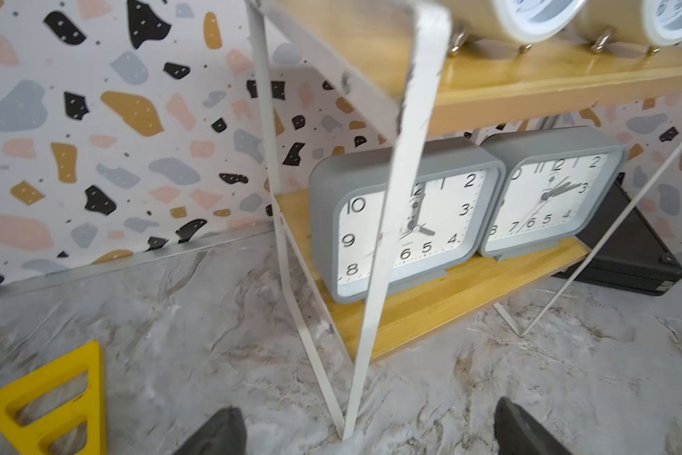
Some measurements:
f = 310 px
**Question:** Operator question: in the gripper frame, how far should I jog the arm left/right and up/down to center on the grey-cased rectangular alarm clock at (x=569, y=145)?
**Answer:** right 17.0 cm, then up 3.9 cm

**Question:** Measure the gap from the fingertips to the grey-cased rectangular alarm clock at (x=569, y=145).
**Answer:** about 27.3 cm

